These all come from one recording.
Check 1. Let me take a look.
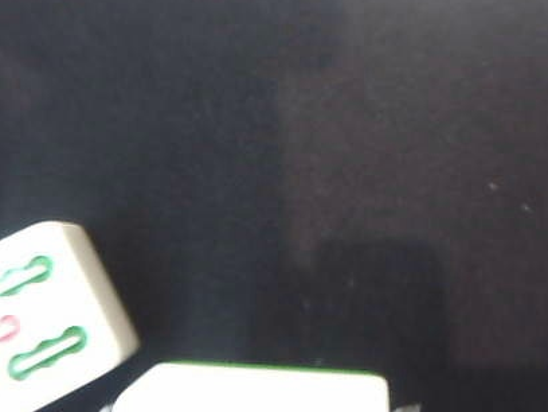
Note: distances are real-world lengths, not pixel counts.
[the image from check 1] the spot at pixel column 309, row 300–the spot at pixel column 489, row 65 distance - 7.7 cm
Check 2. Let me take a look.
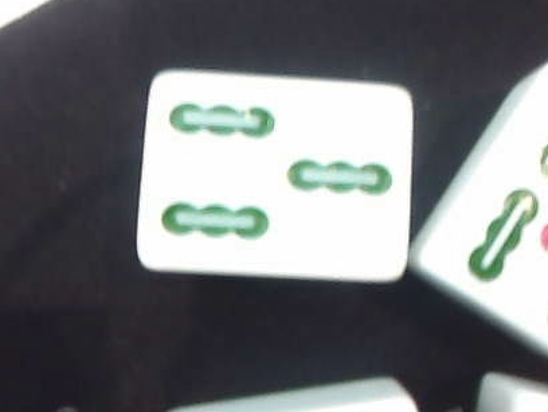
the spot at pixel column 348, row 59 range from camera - 12.5 cm
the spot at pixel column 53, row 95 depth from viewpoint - 12.5 cm
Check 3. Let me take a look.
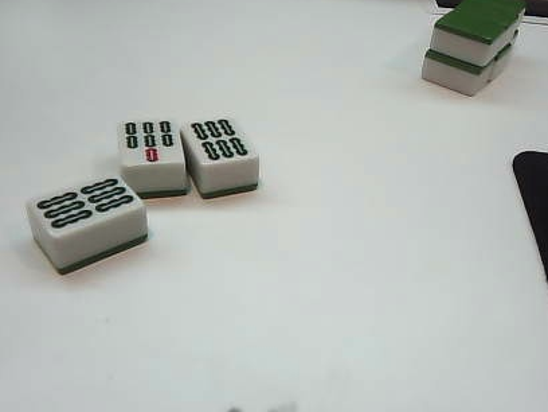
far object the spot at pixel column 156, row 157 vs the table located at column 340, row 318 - the spot at pixel column 156, row 157
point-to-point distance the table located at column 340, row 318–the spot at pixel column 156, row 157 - 13.2 cm
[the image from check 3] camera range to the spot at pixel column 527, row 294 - 29.1 cm
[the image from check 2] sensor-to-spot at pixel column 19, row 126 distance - 12.5 cm
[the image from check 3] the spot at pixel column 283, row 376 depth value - 24.8 cm
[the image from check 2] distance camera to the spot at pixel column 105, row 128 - 12.4 cm
